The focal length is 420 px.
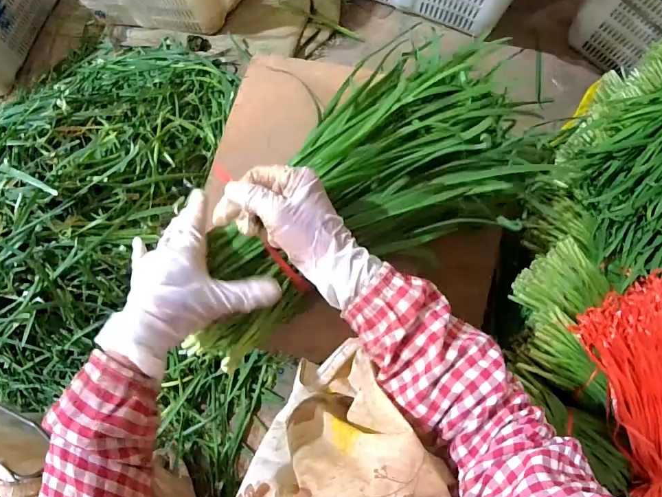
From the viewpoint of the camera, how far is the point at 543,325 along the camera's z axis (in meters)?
0.48

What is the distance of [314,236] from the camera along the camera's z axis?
312 mm

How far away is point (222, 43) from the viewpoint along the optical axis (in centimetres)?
84.5

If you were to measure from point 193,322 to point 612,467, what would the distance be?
0.59m

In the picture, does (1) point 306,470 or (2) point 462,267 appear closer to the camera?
(1) point 306,470

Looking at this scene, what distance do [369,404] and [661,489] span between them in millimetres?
528

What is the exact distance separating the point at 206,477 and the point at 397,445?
0.57m

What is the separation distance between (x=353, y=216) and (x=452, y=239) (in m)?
0.22

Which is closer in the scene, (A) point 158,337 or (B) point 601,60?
(A) point 158,337

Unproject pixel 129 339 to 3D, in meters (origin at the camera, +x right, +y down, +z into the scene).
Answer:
(-0.144, 0.059, 0.268)

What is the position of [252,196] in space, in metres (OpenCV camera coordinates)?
(-0.060, -0.040, 0.315)

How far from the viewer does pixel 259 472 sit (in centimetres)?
46.1

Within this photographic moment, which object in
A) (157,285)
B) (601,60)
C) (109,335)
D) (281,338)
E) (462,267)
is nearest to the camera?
(109,335)

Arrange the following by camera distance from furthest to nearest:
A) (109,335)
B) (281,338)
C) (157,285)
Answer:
(281,338)
(157,285)
(109,335)

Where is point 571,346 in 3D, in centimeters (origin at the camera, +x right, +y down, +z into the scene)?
(31.1, 12.2, 47.2)

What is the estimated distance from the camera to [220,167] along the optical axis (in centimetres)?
50.4

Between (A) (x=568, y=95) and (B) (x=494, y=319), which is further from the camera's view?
(A) (x=568, y=95)

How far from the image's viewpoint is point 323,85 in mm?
507

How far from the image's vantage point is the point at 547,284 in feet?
1.65

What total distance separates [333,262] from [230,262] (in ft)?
0.36

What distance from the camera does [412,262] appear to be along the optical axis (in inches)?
18.75

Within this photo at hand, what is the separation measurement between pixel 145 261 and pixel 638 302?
57.7 centimetres

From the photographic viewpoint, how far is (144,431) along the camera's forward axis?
26.2cm
